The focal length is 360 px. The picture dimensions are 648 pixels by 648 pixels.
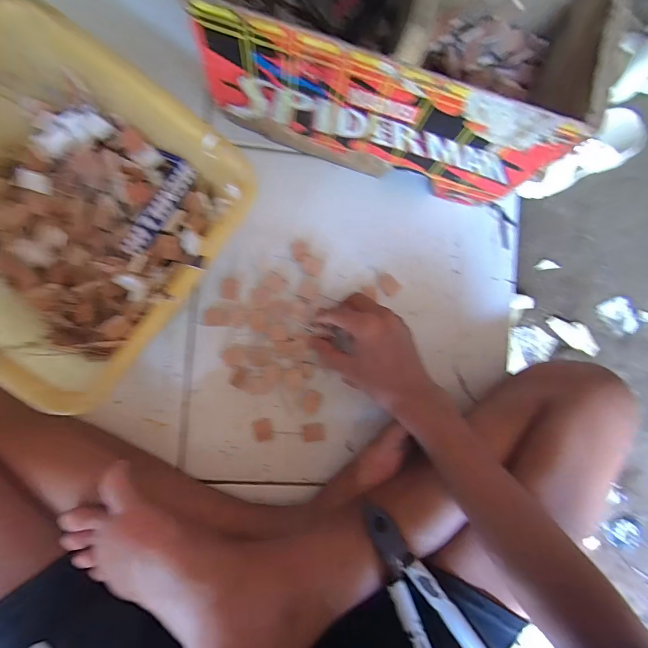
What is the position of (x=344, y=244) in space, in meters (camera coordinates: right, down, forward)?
(0.026, -0.099, 0.453)

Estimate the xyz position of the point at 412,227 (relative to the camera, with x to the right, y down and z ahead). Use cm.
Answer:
(11.3, -12.3, 46.5)

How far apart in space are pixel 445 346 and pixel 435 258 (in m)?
0.113

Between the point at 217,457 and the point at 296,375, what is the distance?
0.132 m

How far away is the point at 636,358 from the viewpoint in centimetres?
63.1

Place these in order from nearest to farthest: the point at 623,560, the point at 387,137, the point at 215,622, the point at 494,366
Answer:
the point at 215,622
the point at 387,137
the point at 494,366
the point at 623,560

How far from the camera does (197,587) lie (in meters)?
0.310

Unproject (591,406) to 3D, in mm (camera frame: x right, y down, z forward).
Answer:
(277, 85, 375)

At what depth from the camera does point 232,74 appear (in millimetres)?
335

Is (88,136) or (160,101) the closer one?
(160,101)

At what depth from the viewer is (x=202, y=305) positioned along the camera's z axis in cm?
42.4

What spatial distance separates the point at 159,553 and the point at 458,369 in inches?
14.68

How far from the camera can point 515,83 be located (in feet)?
1.244

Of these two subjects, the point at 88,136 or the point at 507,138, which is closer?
the point at 507,138

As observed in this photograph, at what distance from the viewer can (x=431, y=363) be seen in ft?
1.509

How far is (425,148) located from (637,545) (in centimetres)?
68.7

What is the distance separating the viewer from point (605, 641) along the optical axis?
0.269 metres

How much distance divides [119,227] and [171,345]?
13.7cm

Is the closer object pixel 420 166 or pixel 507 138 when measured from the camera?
pixel 507 138

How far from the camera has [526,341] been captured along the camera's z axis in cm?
58.5

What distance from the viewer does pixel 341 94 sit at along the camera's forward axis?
32.2 centimetres

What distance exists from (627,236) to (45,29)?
2.988ft

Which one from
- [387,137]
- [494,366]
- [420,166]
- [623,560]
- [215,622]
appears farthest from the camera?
[623,560]
